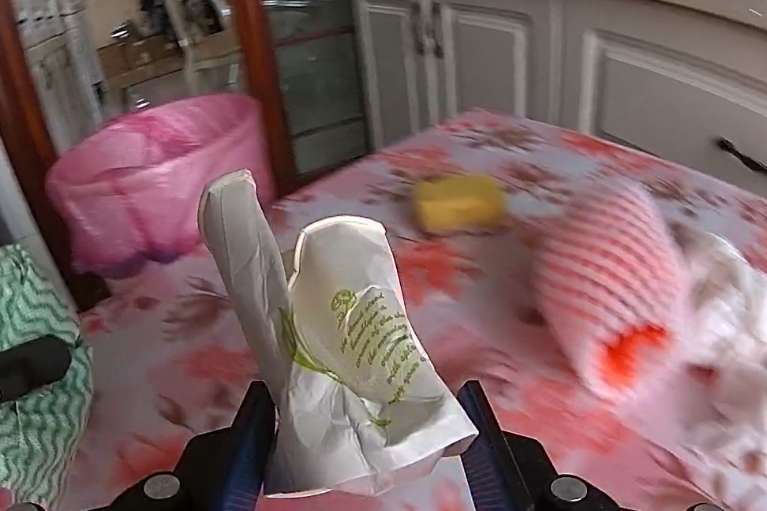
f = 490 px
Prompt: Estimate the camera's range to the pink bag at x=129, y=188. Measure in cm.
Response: 37.2 centimeters

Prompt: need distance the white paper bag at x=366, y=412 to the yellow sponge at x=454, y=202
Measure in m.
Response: 0.271 meters

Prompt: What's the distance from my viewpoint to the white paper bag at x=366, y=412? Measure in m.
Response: 0.100 meters

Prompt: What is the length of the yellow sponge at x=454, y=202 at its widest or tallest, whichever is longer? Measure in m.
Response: 0.068 meters

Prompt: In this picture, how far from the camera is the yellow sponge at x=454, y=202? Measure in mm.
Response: 350 millimeters

